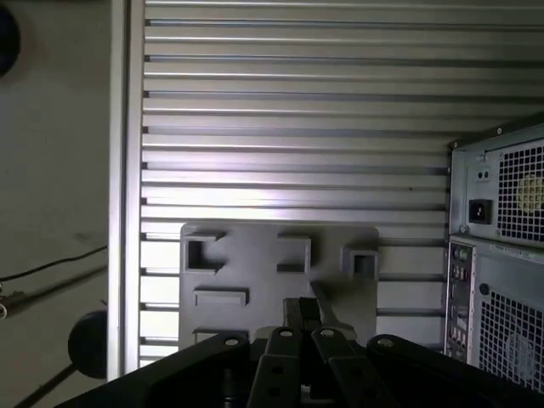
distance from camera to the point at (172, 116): 0.373 m
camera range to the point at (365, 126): 0.367 m
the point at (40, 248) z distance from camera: 1.193 m
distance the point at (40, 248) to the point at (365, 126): 1.269 m
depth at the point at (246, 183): 0.373 m
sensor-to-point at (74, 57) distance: 1.162 m
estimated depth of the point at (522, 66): 0.359 m
